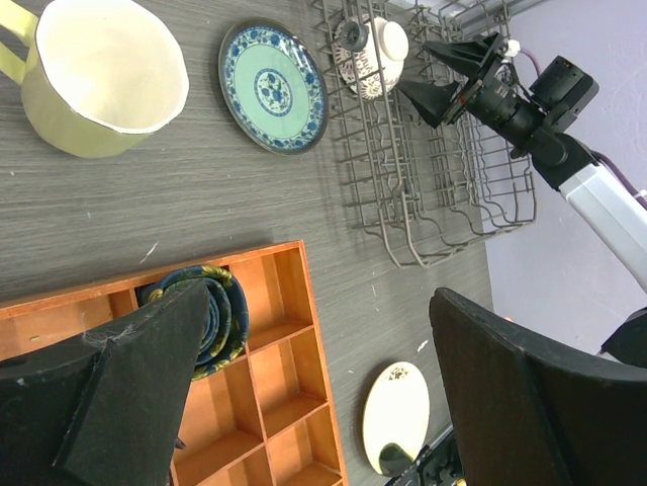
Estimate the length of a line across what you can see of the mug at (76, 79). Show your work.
Actual size ≈ 11.8 cm
Endpoints: (11, 79), (188, 79)
Size in the image = 188 - 11 = 177 px
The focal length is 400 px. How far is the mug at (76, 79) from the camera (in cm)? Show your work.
Distance from the camera = focal length × actual size / size in the image = 400 × 11.8 / 177 = 26.7 cm
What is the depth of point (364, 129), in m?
0.507
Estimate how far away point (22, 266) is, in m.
0.282
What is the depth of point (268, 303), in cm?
42.5
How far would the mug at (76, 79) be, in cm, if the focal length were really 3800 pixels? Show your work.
Distance from the camera = focal length × actual size / size in the image = 3800 × 11.8 / 177 = 253.3 cm
